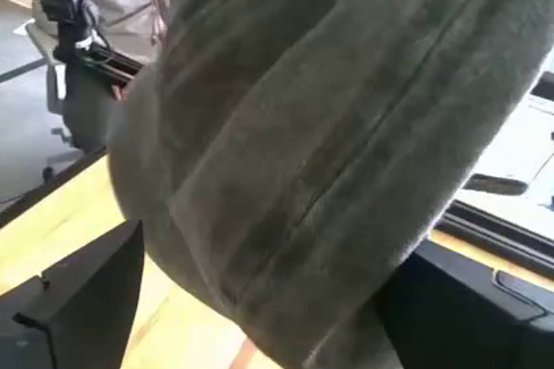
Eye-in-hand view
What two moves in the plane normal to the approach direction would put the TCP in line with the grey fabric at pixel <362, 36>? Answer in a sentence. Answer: Jog 1.8cm right and 4.9cm up.
